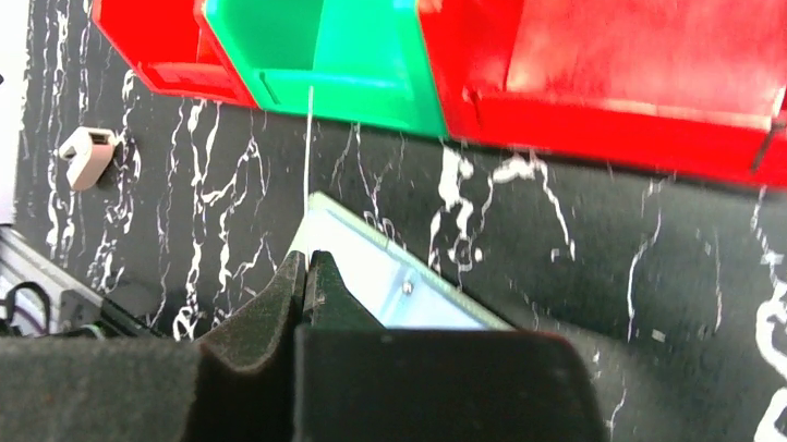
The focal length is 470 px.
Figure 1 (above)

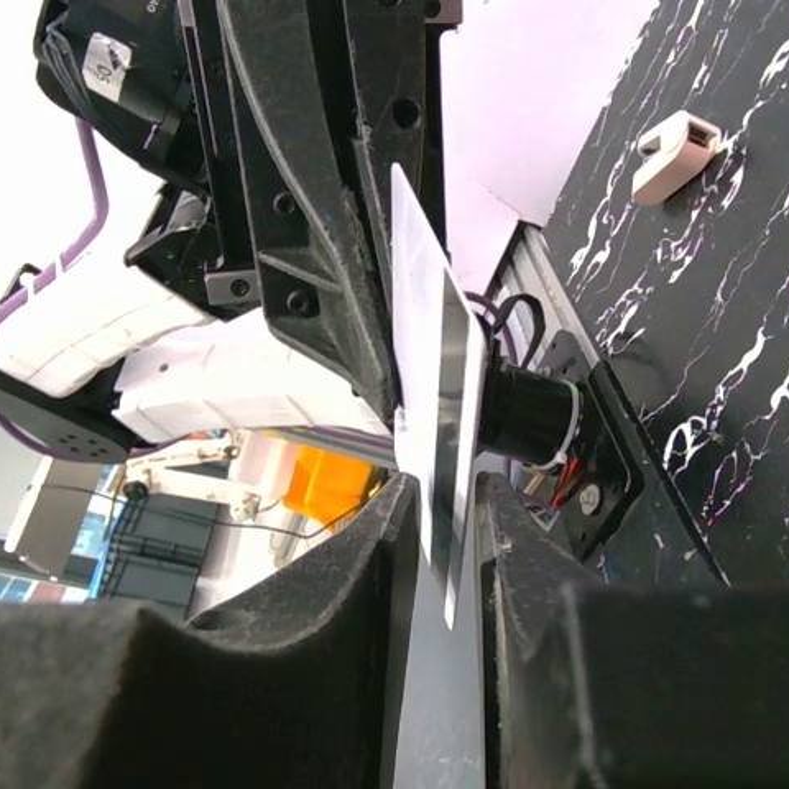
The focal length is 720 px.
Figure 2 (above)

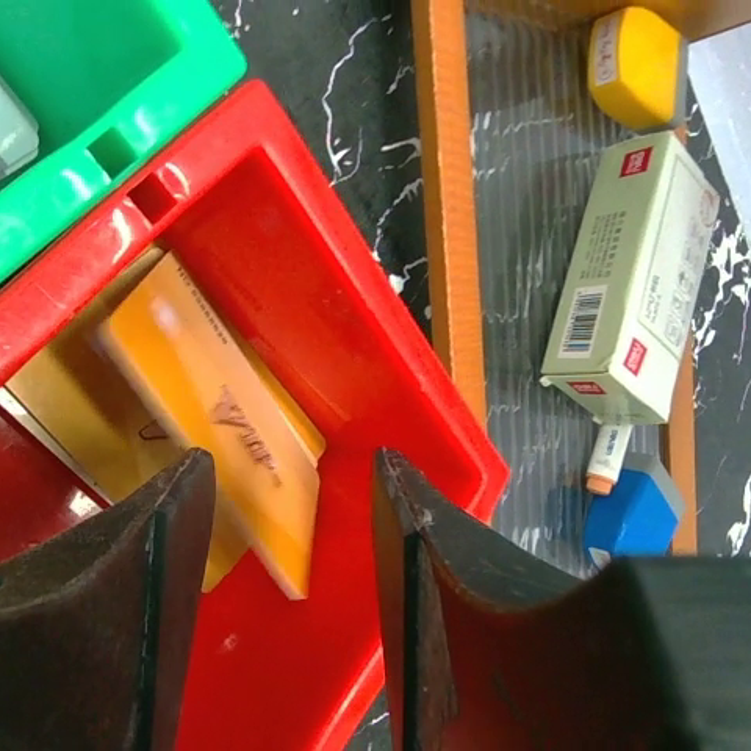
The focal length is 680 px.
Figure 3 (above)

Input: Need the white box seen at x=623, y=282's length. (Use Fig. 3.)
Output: About 12.4 centimeters.
